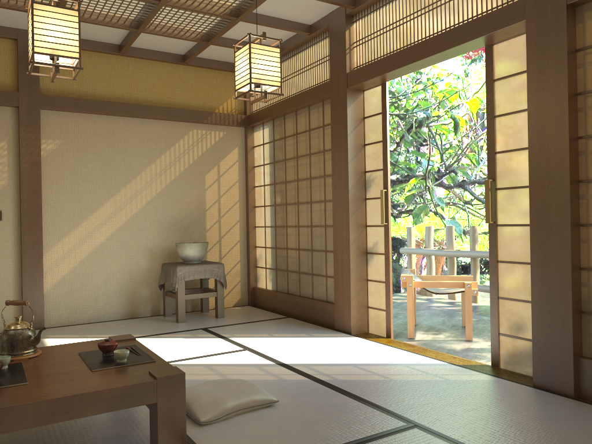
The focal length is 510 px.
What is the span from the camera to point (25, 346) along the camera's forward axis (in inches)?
105

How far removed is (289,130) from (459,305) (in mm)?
3210

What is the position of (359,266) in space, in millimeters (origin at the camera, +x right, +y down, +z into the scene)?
(584, 404, 4688)

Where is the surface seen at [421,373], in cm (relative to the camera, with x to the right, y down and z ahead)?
(83, 100, 341)

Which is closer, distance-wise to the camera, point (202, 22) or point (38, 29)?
point (38, 29)

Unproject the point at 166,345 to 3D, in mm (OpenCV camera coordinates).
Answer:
(-1096, 1042, 4329)

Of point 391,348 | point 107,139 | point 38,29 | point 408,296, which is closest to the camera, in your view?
point 38,29

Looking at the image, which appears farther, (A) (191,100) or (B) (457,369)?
(A) (191,100)

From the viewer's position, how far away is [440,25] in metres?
3.81

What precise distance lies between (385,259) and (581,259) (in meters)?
1.79

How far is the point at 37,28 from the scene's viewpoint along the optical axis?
8.13 feet

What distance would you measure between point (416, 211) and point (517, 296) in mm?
7102

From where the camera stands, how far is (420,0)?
3.98 metres

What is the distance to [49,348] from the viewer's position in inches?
113

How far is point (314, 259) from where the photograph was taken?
5.30 meters

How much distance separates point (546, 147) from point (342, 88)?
2.12 m

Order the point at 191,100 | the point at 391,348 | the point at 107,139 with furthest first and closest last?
the point at 191,100 → the point at 107,139 → the point at 391,348

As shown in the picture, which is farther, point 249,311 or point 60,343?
point 249,311

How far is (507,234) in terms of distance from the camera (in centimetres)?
347

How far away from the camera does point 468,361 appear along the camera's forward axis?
145 inches

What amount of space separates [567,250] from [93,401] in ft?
8.44

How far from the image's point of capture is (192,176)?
607 cm

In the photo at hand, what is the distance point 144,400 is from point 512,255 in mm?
2503
